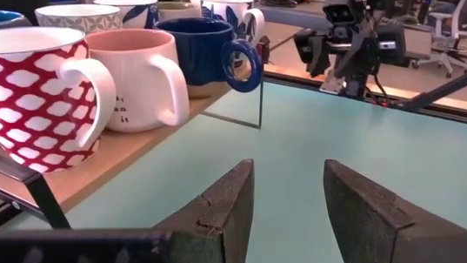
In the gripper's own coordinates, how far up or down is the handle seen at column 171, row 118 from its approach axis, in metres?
0.037 m down

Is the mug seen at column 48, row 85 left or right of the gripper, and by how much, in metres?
0.164 m to the left

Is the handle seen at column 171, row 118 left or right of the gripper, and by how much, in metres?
0.103 m to the left

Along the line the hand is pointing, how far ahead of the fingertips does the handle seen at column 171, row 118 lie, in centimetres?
around 16.9 cm

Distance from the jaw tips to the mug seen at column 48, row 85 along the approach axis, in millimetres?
around 98 mm

